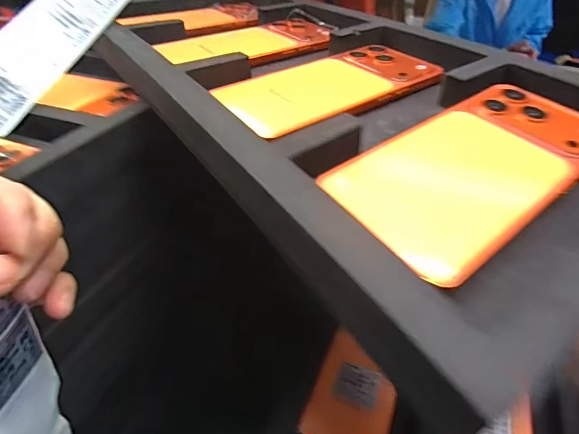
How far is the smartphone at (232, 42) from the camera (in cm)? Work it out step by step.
Edge pixels: (168, 61), (330, 30)
True size parallel to the image plane ≈ 14.5 cm
Size in the image = √((330 − 168)² + (61 − 30)²) = 165 px
Focal length ≈ 390 px
Depth = focal length × true size / size in the image = 390 × 14.5 / 165 = 34.3 cm
